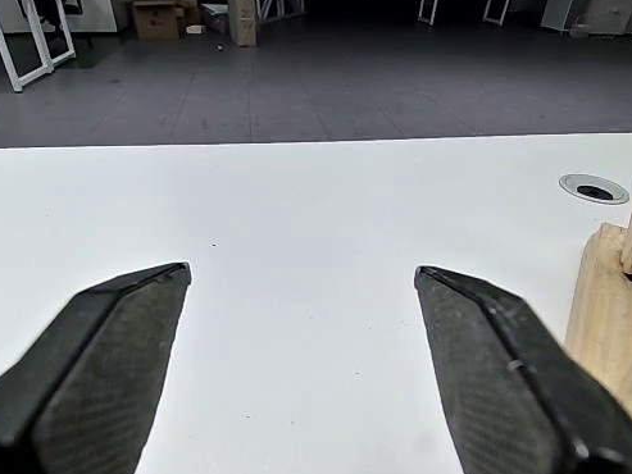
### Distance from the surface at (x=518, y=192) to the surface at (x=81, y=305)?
14.9 inches

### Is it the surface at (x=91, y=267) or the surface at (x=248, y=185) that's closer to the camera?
The surface at (x=91, y=267)

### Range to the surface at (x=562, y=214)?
13.2 inches

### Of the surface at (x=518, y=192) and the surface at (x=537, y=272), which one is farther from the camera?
The surface at (x=518, y=192)

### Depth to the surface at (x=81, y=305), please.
2.7 inches

